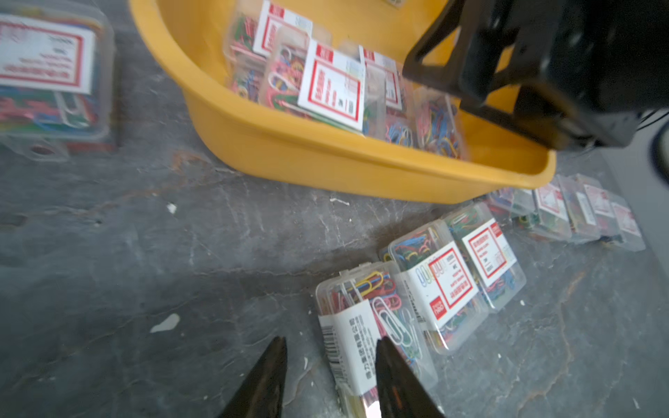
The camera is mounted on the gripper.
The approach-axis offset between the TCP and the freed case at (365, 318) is 24 mm.
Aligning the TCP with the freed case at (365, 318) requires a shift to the right.
